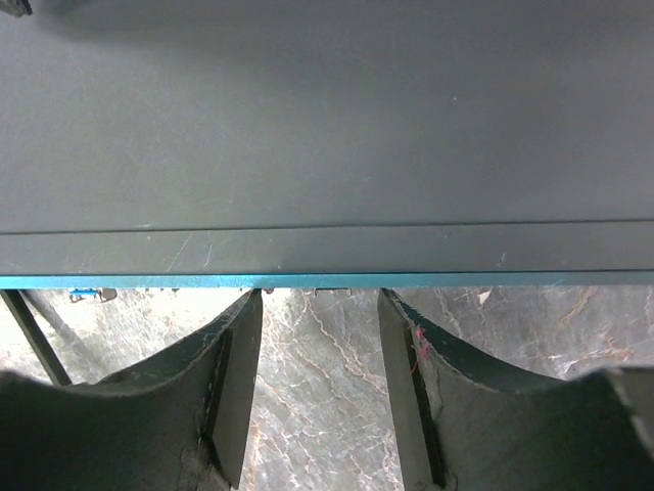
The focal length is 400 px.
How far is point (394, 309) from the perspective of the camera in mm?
122

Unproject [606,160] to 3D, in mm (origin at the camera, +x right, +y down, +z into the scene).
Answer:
(85, -26, 120)

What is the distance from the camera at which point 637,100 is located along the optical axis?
0.383ft

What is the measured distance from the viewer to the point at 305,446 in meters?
0.20

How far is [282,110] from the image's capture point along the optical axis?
0.420 ft

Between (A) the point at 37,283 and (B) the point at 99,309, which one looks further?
(B) the point at 99,309

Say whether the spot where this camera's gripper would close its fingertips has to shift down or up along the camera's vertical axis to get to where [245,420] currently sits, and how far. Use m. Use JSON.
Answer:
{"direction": "down", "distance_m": 0.030}

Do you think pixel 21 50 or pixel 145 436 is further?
pixel 21 50

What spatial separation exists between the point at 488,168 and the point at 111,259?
0.431 feet

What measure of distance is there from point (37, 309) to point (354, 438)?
173mm

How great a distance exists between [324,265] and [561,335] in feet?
0.38

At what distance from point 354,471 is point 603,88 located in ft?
0.62

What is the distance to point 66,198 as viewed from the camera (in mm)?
140

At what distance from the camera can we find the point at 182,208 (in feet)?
0.45

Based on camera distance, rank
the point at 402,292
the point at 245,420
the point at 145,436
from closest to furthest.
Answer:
the point at 145,436 → the point at 245,420 → the point at 402,292

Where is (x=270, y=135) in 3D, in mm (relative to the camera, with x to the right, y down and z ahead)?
(-18, -36, 129)

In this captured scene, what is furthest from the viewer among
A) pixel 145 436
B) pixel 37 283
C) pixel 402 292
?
pixel 402 292

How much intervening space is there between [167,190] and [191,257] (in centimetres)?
2.4

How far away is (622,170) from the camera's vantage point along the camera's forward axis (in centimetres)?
12.0

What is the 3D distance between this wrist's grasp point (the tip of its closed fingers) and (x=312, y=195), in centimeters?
4.1

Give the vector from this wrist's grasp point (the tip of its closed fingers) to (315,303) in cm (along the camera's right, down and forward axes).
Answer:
(-0.3, 0.5, 3.6)

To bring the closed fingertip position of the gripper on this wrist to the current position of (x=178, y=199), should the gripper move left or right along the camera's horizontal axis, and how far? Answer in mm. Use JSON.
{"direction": "left", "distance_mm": 48}

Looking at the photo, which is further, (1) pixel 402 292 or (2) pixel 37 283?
(1) pixel 402 292

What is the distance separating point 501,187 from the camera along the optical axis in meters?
0.12

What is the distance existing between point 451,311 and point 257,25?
13.6cm

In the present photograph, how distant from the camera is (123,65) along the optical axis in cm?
13.1

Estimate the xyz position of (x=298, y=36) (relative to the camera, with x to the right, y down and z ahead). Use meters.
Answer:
(-0.008, -0.065, 0.124)
